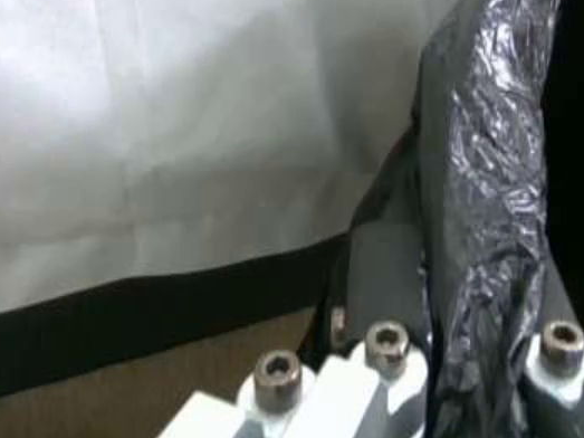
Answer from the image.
In the depth comparison of the point at 439,202 and the point at 95,49, the closer one is the point at 439,202.
In the depth comparison of the point at 327,165 and the point at 507,213, the closer one is the point at 507,213.
In the depth comparison of the point at 85,392 and the point at 529,288, the closer one is the point at 529,288.
The camera is separated from the point at 182,208 by 18 cm.
The point at 327,165 lies at a distance from the point at 507,213 of about 10 cm.
The point at 182,208 and the point at 95,49 sit about 6 cm from each other.
